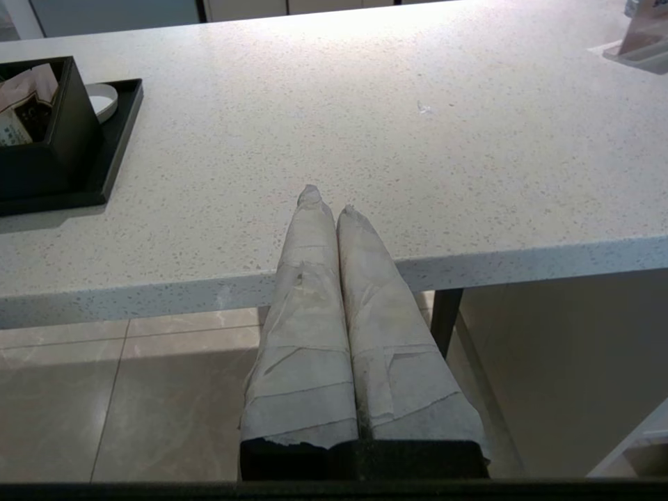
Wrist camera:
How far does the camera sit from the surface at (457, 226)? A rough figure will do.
37 cm
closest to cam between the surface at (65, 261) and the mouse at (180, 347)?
The camera can't see the mouse from here.
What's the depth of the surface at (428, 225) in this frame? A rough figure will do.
37 cm
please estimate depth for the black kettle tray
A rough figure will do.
44 cm
